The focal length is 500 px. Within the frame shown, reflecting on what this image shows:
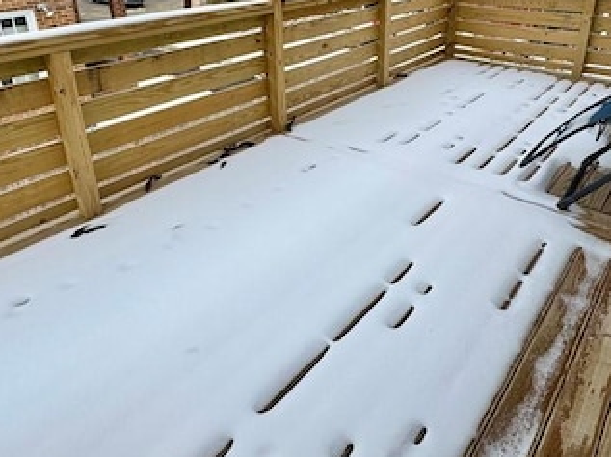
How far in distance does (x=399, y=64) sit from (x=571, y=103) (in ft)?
4.89

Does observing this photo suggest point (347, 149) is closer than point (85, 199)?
No

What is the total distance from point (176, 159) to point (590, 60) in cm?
370

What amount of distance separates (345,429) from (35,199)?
1.71 m

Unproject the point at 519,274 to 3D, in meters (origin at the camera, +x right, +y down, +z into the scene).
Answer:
(0.86, 0.16, 2.02)

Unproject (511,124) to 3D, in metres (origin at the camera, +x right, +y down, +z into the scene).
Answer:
(1.45, -0.75, 3.37)

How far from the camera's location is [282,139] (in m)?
3.25

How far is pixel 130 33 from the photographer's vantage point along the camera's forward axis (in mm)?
2278

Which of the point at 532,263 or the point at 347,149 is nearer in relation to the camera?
the point at 532,263

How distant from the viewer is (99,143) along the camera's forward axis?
246 cm

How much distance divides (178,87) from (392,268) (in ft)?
5.02

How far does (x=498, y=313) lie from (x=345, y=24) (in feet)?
8.62

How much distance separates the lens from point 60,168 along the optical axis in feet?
7.72

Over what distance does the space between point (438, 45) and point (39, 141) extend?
12.8 feet

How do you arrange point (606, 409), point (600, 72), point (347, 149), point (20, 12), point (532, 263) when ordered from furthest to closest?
point (20, 12)
point (600, 72)
point (347, 149)
point (532, 263)
point (606, 409)

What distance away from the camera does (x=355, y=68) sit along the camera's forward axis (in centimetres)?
392

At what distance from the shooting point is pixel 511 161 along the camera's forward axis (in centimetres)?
288

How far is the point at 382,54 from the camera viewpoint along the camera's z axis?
13.2ft

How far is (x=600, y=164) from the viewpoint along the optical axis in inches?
112

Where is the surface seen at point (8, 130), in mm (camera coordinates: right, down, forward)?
(-1228, -430, 2112)

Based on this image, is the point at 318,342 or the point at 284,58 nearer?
the point at 318,342

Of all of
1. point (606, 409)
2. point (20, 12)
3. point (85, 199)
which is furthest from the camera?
point (20, 12)

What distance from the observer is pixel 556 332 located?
177cm
